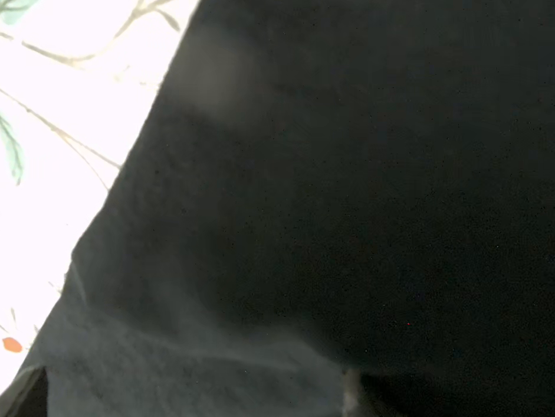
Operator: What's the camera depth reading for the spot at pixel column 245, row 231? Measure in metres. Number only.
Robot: 0.089
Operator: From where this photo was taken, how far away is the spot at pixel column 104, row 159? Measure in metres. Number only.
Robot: 0.096
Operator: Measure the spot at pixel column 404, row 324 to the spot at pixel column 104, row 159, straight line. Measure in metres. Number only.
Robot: 0.076
